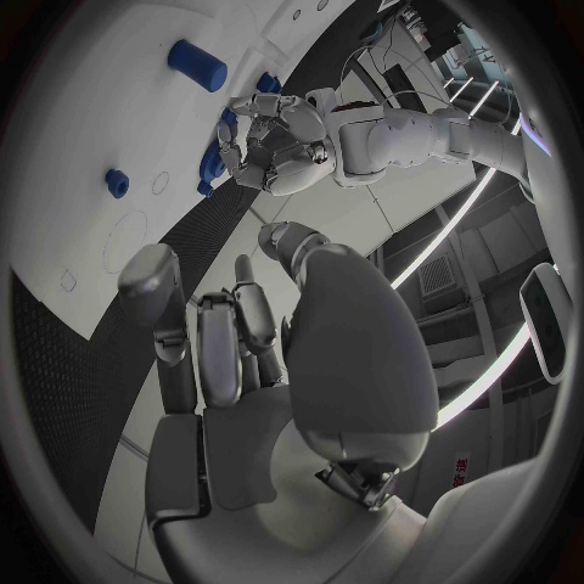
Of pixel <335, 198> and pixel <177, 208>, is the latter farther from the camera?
no
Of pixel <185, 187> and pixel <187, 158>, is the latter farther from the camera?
no
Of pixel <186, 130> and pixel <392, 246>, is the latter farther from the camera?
yes
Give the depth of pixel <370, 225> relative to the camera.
1.520 m
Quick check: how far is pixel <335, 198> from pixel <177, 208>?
1.526 m
